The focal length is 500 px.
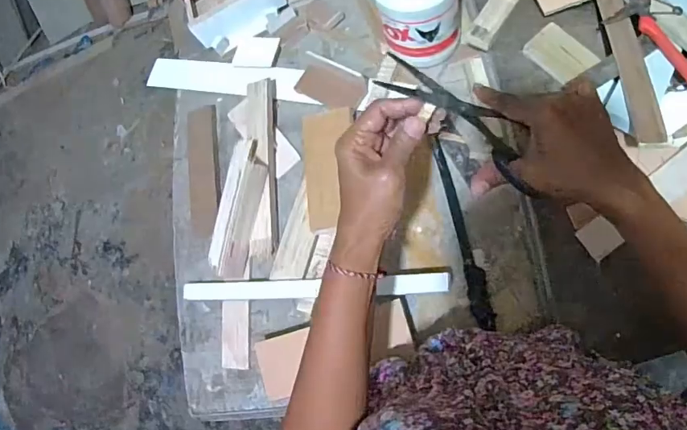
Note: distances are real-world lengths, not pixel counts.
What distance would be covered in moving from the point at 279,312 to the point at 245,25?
0.402 meters

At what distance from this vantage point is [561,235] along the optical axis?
0.453 m

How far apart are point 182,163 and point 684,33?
25.43 inches

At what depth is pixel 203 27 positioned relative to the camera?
650 millimetres

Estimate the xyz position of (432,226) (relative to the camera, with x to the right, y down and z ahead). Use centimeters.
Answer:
(9.9, 1.3, 54.6)

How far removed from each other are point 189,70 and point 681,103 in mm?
659

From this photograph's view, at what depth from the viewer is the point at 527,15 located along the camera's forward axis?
0.520m

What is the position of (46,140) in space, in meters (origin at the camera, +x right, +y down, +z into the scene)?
(-1.521, -0.376, 2.155)

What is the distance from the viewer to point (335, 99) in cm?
62.7

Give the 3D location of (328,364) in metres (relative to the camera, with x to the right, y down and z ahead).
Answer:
(-0.013, 0.110, 0.357)

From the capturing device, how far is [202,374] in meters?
0.577

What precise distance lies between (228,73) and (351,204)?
0.409 meters

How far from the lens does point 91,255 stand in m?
1.807

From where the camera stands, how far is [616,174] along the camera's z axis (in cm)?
29.9

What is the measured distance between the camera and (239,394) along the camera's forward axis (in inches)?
21.77

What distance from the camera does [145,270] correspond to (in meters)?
1.701
